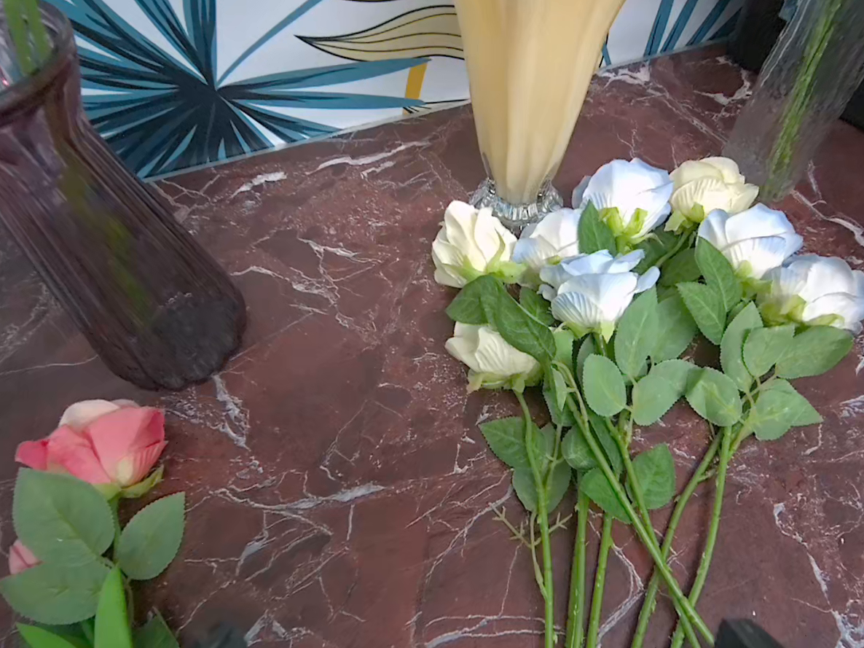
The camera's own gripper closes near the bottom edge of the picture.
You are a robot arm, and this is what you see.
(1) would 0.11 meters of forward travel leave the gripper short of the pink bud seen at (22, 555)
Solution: yes
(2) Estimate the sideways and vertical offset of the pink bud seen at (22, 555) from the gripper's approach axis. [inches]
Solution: left by 10.6 inches, then down by 5.4 inches
